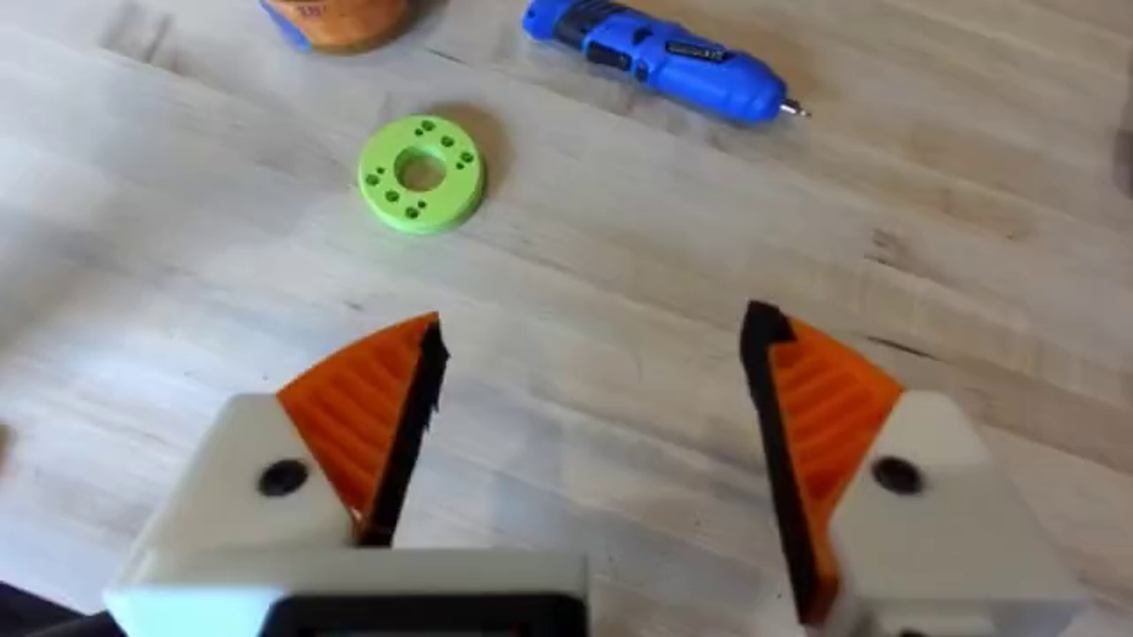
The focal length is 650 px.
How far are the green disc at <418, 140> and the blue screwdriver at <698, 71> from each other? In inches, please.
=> About 8.3 in.
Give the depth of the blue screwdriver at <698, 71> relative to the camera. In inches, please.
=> About 18.5 in.
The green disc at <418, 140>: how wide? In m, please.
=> About 0.089 m.
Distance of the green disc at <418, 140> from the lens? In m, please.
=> About 0.477 m.
